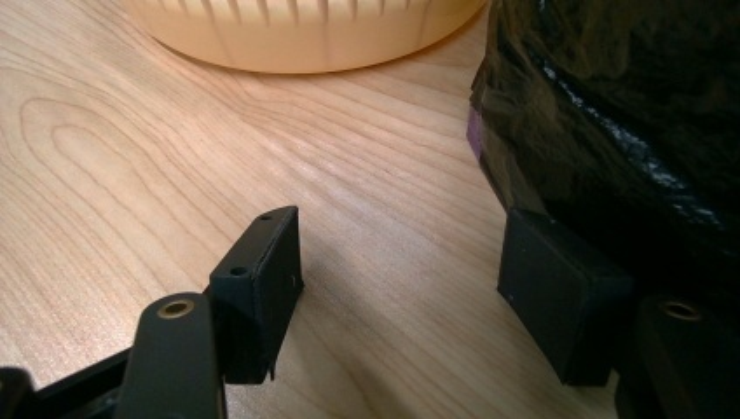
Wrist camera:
Operator: Which is nearer to the camera, would you say: the black bag at (629, 131) or point (42, 192)? Reply in plain English.
Robot: It looks like the black bag at (629, 131) is nearer.
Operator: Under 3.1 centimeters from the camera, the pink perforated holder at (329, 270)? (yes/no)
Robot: The camera can't see the pink perforated holder from here.
Operator: Depth ordering question: point (116, 21) in front of point (91, 166) relative to the camera? (yes/no)
Robot: no
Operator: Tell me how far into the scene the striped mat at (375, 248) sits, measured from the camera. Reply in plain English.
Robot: There isn't a striped mat in this view.
